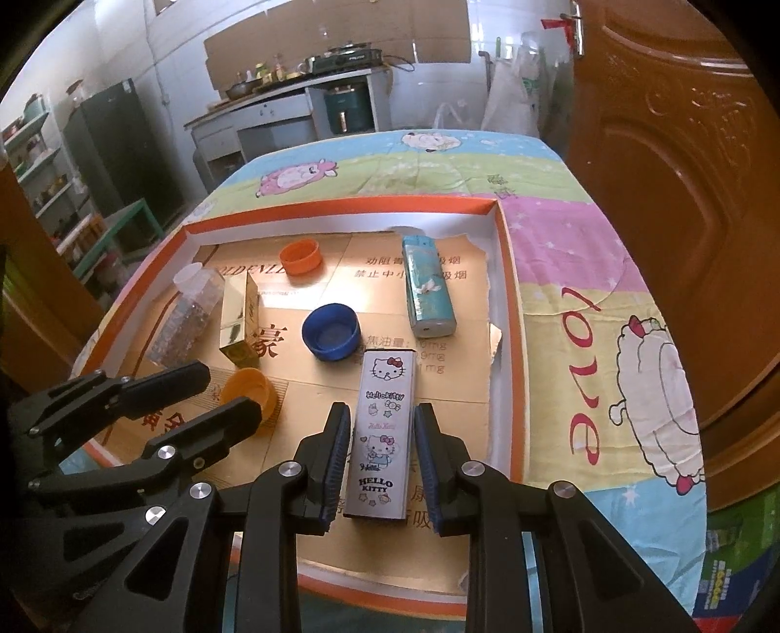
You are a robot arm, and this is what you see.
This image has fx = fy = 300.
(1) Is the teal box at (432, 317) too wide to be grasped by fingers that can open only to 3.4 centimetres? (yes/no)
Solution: no
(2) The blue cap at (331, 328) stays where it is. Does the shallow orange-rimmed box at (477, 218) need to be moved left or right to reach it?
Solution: left
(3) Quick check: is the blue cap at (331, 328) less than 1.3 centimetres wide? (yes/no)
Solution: no
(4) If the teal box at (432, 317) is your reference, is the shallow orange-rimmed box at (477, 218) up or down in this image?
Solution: up
